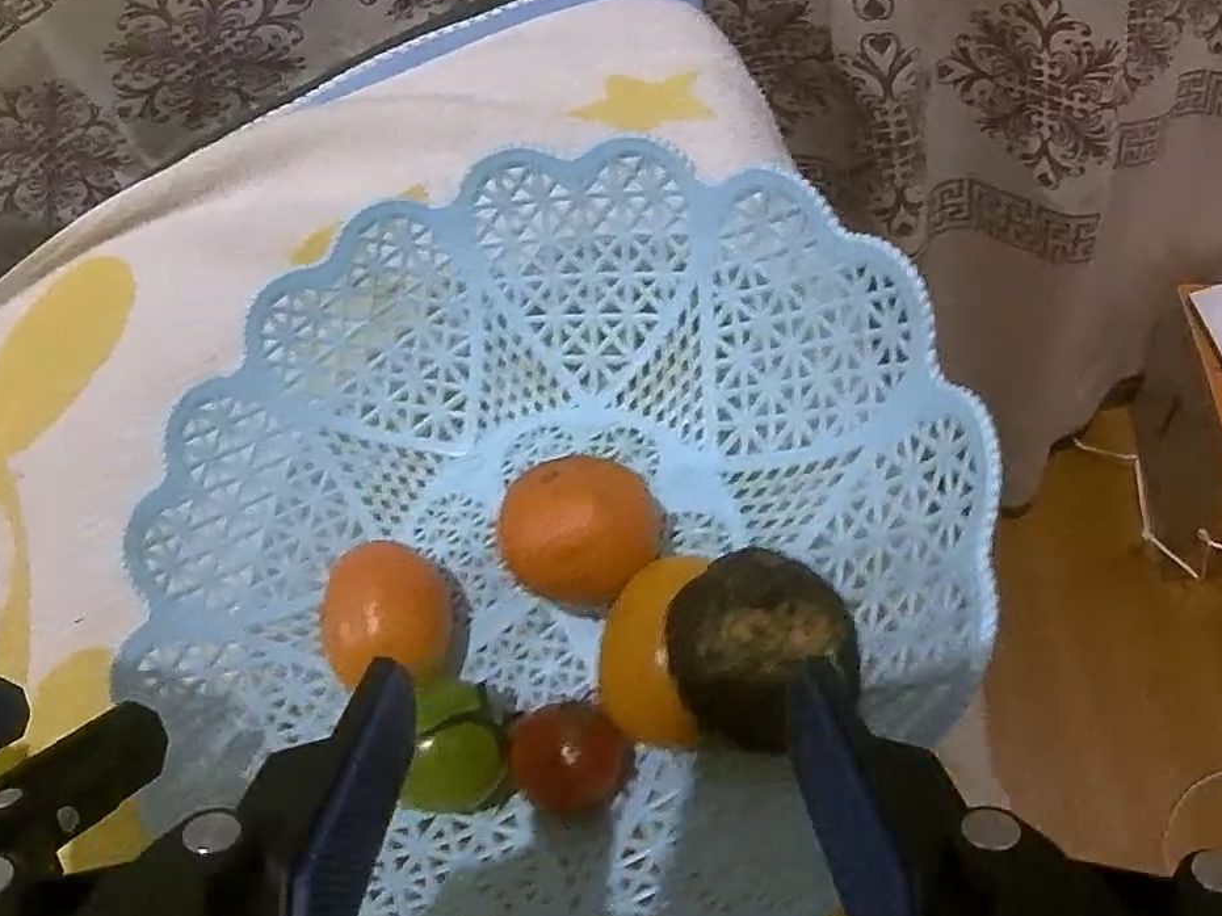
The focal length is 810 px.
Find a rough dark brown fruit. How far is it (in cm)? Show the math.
Pixel: (751, 617)
Opposite edges: (687, 704), (834, 590)
Size in the image = √((834 - 687)² + (704 - 590)²) = 186 px
Actual size ≈ 3.5 cm
Distance = focal length · actual size / size in the image = 810 · 3.5 / 186 = 15.2 cm
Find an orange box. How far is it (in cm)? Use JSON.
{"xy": [1204, 462], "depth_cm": 64.0}
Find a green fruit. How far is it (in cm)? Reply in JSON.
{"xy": [460, 770], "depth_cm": 17.2}
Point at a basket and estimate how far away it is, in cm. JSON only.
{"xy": [716, 337], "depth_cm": 21.2}
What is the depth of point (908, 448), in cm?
16.3
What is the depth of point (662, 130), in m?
0.276
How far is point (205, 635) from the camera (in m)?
0.199
